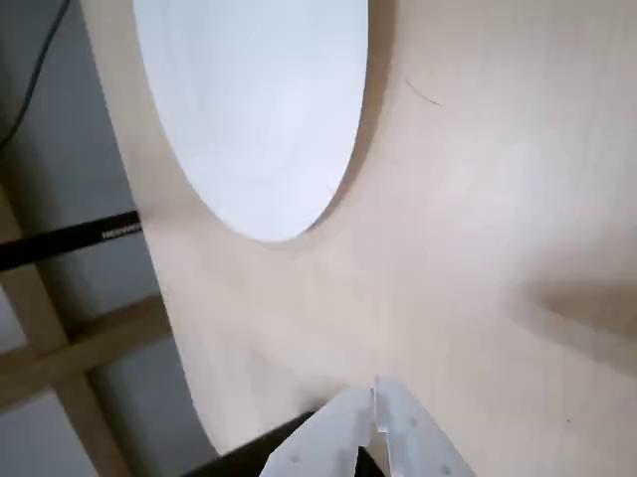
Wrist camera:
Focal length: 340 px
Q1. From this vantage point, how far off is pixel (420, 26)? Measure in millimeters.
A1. I'd estimate 107 mm.

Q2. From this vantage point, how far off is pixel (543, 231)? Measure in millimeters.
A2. I'd estimate 103 mm.

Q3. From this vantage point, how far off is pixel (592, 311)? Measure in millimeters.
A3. I'd estimate 101 mm.

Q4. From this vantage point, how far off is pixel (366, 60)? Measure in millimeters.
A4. I'd estimate 110 mm.

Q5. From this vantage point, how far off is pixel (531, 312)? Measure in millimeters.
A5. I'd estimate 112 mm.

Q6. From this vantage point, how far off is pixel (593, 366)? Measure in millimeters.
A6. I'd estimate 105 mm.

